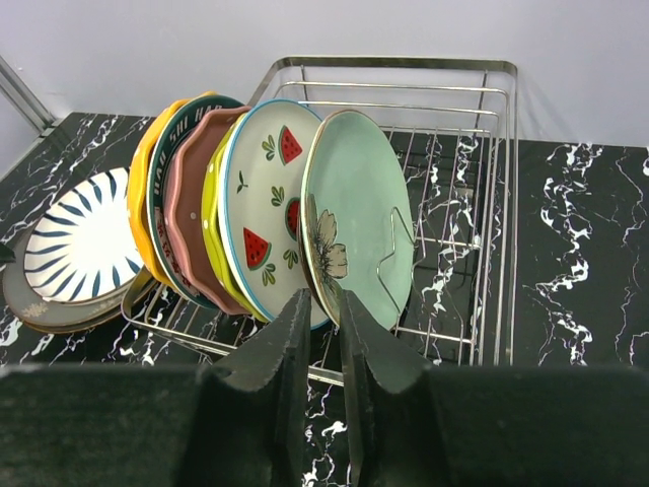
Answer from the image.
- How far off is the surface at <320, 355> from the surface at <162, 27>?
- 49.3 cm
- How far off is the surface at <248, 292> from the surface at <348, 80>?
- 36.5 cm
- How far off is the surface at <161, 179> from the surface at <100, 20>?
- 42.8 cm
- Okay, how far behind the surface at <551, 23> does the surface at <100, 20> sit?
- 15.1 cm
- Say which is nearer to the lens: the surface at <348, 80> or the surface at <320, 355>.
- the surface at <320, 355>
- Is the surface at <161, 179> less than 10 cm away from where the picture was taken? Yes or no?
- no
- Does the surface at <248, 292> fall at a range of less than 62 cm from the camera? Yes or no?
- yes
